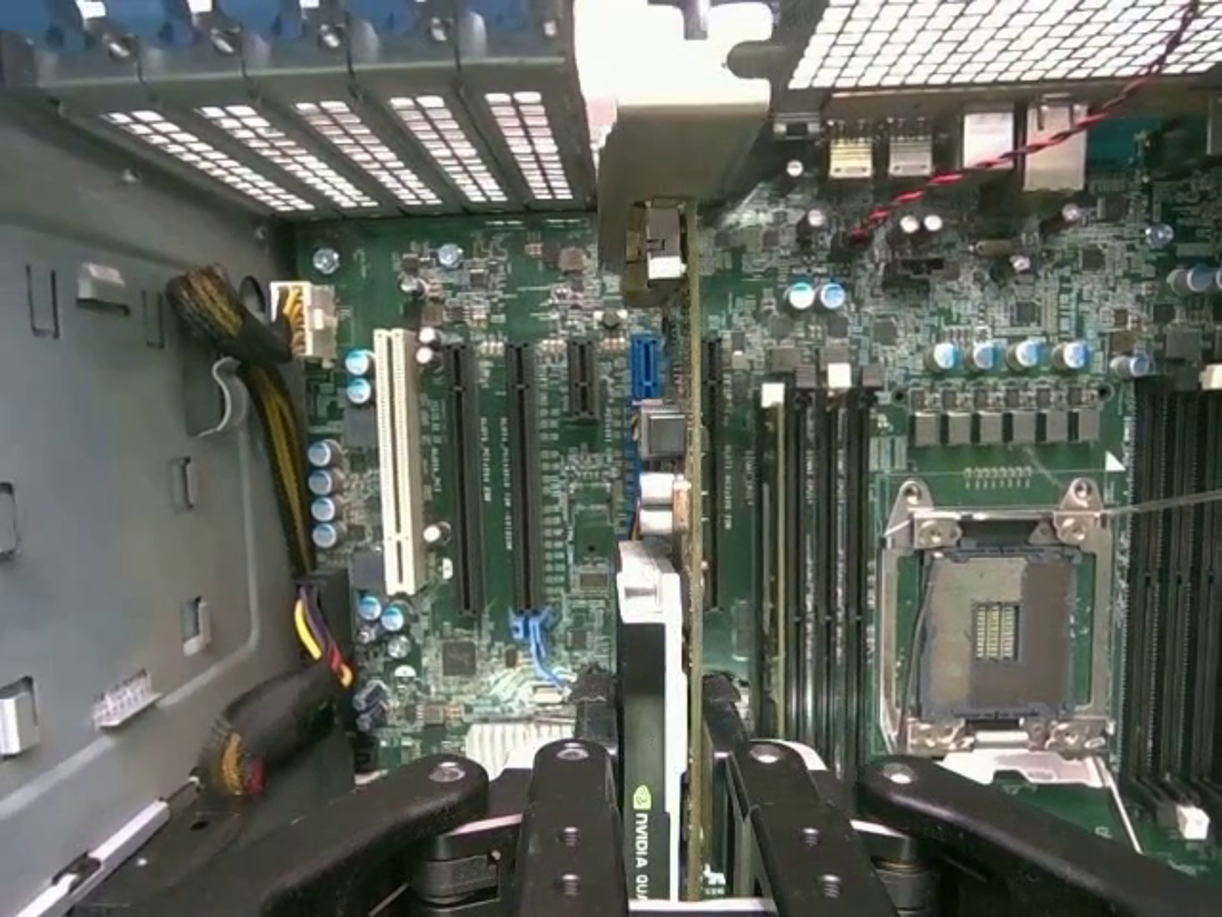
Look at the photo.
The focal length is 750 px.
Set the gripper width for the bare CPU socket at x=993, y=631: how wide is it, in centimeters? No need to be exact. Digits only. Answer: 5
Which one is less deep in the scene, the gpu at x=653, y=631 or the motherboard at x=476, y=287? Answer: gpu
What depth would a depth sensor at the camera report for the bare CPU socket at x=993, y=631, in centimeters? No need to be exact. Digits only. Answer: 25
